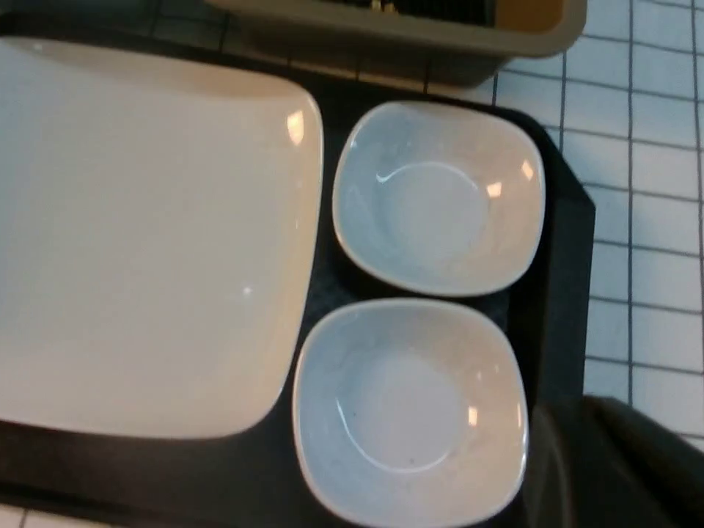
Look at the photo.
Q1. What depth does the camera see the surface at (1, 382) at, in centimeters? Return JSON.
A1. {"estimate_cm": 36.7}

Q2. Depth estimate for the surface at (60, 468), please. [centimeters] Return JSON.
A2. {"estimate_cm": 36.2}

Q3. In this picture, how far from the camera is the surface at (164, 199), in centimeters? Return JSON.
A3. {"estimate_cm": 41.4}

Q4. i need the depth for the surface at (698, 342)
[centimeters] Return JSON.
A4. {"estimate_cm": 42.7}

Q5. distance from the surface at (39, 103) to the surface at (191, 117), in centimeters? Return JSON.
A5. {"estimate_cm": 9.4}

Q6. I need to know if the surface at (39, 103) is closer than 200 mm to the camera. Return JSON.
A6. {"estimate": false}

